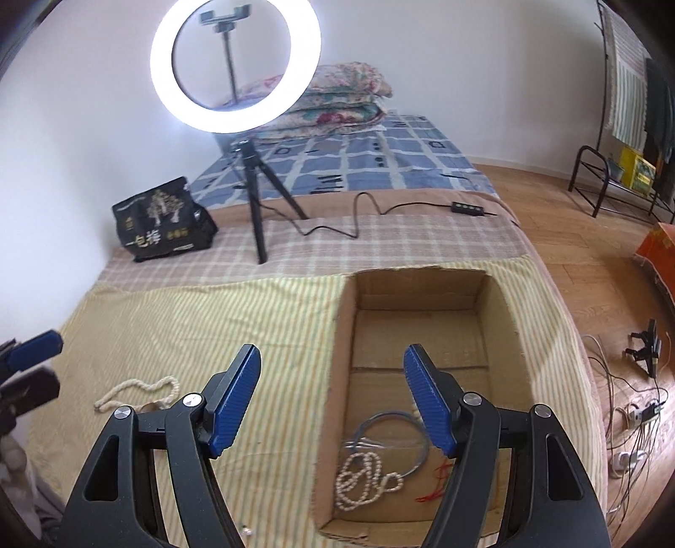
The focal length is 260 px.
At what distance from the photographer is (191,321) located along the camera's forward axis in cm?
34.1

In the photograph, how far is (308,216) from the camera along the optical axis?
0.491m

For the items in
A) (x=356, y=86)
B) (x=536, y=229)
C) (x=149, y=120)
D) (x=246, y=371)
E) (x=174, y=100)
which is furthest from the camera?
(x=536, y=229)

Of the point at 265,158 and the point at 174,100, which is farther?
the point at 265,158

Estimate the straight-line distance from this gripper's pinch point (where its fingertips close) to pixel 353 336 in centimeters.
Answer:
16.3

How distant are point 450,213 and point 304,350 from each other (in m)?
0.370

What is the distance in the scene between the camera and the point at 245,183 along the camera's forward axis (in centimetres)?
38.0

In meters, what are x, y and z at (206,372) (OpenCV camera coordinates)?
(-0.156, 0.113, 0.280)

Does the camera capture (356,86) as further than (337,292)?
Yes

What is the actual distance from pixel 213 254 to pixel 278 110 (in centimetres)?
28.5

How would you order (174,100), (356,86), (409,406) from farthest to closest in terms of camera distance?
(356,86), (174,100), (409,406)

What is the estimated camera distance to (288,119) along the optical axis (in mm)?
935

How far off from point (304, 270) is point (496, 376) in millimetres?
294

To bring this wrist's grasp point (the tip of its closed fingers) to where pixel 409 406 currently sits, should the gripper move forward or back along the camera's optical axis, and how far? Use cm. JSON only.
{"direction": "forward", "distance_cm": 9.6}

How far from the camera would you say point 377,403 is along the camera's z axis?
9.19 inches

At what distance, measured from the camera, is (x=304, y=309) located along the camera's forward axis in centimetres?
33.2

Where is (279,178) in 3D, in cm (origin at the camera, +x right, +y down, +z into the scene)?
(-15.0, -29.2, 69.1)

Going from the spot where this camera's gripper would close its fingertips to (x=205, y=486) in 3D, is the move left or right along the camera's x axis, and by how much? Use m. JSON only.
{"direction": "left", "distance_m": 0.030}

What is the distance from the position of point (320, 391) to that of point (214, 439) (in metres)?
0.206

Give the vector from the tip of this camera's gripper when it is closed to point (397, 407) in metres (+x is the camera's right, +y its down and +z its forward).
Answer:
(0.062, 0.087, 0.098)

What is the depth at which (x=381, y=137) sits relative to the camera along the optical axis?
2.882ft

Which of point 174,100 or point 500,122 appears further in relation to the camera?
point 500,122

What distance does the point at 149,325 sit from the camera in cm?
34.3

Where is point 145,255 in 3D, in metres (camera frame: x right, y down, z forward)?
(-0.417, -0.056, 0.471)

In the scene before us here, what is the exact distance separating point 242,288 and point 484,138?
1.679m

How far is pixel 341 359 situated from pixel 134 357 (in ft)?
1.062

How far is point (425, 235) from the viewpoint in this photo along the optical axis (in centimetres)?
41.1
